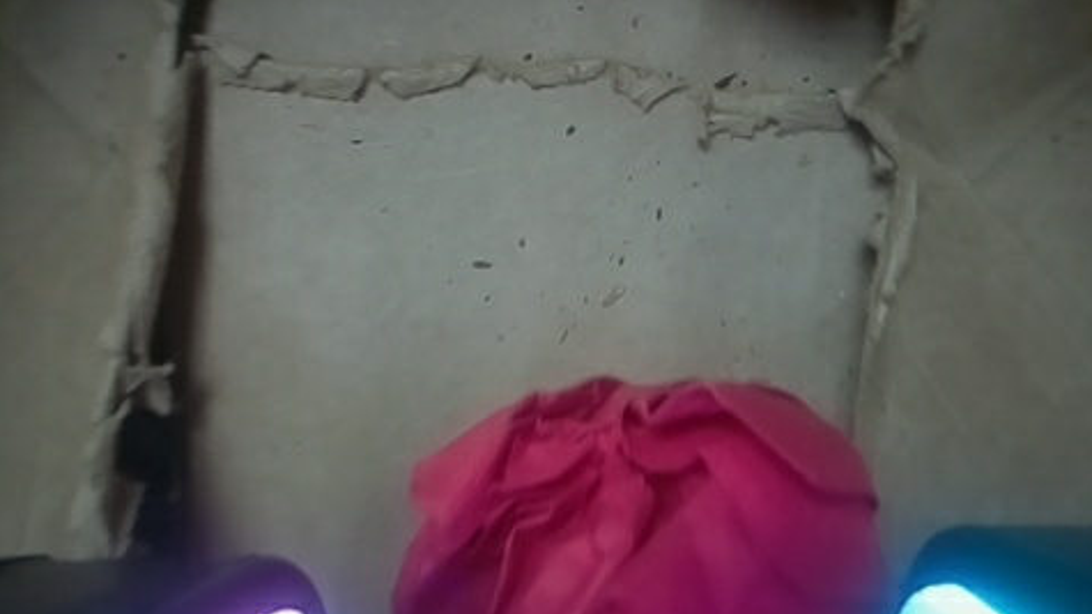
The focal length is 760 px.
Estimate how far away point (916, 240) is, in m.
0.111
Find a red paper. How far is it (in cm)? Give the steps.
Position in the image: (635, 557)
Edge pixels: (407, 556), (880, 580)
Span in pixels = sqrt((880 - 407)**2 + (580 - 556)**2) = 474 px
True span ~ 5.3 cm
Depth = focal length * true span / span in pixels = 760 * 5.3 / 474 = 8.5 cm
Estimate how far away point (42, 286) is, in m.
0.112
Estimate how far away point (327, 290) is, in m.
0.114
